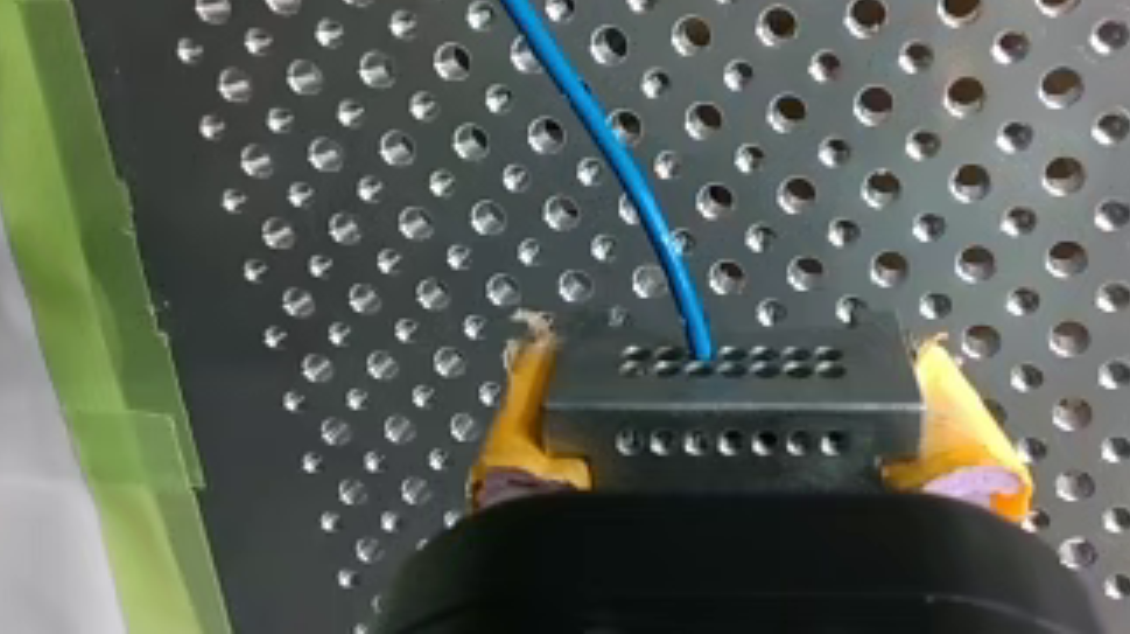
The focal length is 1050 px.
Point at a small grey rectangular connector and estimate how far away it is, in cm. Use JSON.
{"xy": [785, 415], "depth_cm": 11.6}
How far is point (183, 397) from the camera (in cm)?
30.8
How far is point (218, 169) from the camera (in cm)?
27.9
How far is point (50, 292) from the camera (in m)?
0.304
